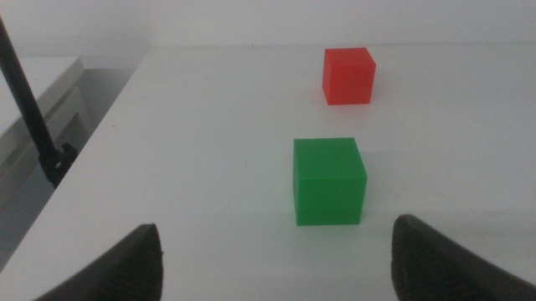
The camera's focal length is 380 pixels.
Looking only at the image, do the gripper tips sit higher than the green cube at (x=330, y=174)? no
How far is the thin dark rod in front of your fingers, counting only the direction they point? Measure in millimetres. roughly 285 millimetres
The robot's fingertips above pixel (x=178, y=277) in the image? yes
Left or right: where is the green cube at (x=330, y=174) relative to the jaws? right
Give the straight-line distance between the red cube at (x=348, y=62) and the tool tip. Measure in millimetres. roughly 343 millimetres
